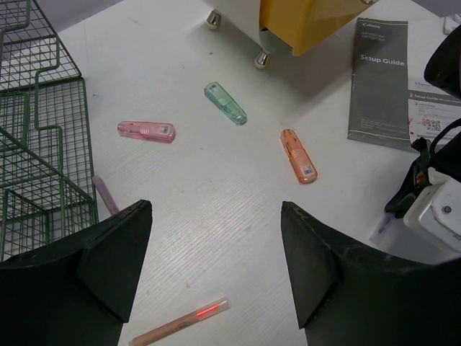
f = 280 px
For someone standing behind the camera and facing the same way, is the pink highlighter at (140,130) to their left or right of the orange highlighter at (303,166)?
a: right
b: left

b

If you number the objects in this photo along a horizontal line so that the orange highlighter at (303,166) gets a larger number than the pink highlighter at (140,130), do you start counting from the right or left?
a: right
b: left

b

